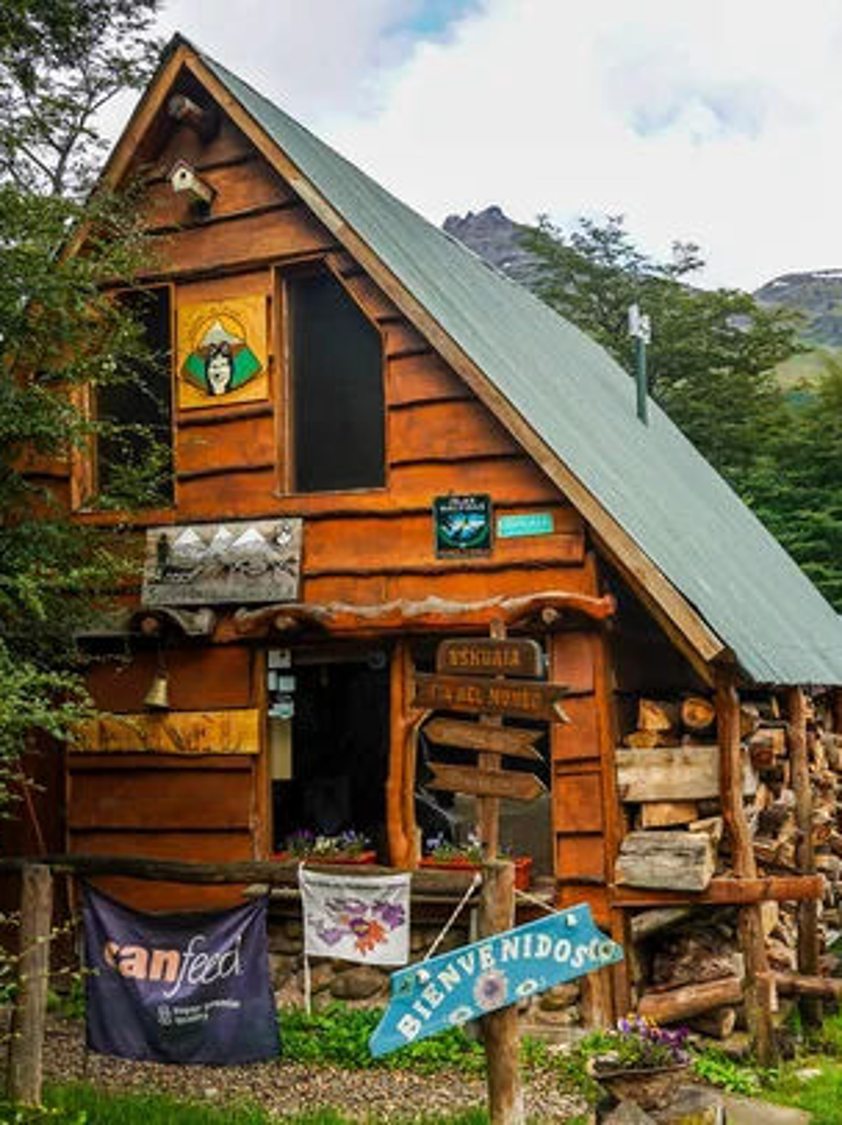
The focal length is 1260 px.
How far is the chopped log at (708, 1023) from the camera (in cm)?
967.2
